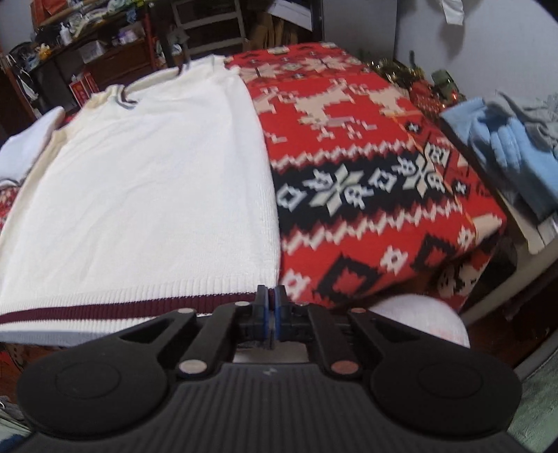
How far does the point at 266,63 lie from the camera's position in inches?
17.87

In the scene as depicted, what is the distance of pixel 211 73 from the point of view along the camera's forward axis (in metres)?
0.412

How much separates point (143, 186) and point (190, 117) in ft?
0.431

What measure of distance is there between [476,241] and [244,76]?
453 millimetres

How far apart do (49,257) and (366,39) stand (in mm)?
1884

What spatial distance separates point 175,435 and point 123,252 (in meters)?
0.214

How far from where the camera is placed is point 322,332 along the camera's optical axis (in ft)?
0.240

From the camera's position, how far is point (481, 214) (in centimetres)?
20.2

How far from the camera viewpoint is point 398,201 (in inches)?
8.87

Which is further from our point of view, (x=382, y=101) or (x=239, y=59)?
(x=239, y=59)

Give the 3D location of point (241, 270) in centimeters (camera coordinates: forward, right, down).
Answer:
(17.7, -2.0, 2.8)

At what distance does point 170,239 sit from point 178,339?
15.9cm

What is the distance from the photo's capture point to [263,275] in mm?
172

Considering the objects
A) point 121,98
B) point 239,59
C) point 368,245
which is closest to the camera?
point 368,245

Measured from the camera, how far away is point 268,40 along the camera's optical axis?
4.387ft

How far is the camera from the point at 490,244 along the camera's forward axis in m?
0.220

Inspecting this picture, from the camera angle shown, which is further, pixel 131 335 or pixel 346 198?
pixel 346 198

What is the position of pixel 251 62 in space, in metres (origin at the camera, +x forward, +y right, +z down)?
(0.471, -0.039, -0.358)

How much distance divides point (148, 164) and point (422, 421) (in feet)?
1.055

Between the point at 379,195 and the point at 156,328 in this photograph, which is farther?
the point at 379,195

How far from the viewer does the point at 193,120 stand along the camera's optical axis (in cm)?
31.9

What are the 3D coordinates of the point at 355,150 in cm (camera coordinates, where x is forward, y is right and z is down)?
(27.2, 9.7, -8.9)

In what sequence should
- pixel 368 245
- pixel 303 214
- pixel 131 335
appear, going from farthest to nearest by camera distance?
pixel 303 214 → pixel 368 245 → pixel 131 335
